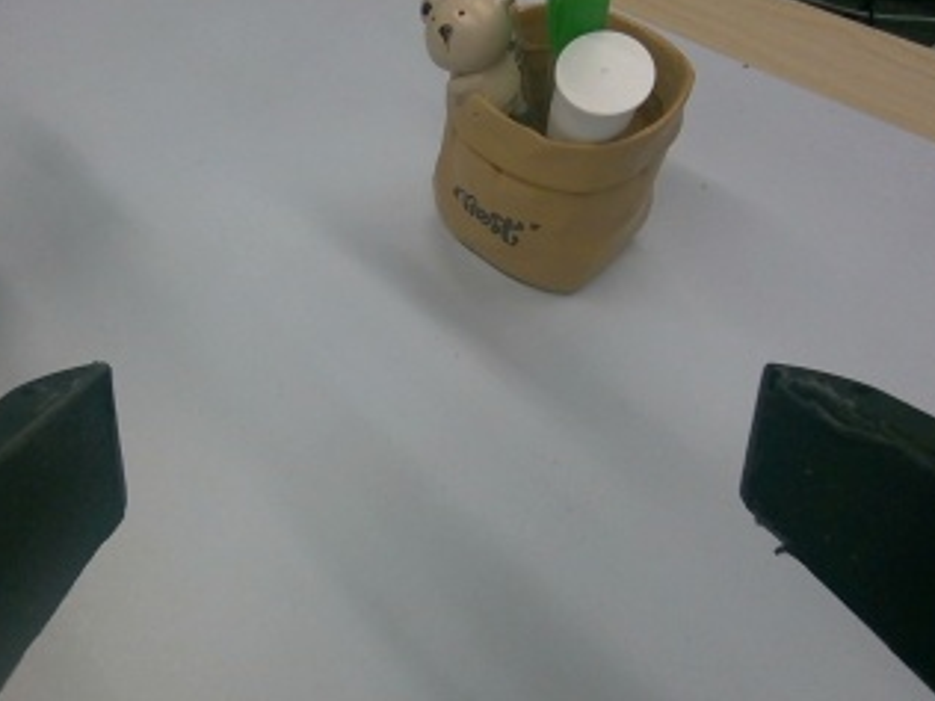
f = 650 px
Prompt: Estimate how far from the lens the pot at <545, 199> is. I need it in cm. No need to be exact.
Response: 21 centimeters.

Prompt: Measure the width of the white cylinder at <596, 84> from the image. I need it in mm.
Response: 26 millimeters.

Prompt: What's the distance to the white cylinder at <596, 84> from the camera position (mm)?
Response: 178 millimeters.

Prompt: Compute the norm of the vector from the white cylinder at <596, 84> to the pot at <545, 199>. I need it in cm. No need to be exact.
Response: 4 centimeters.

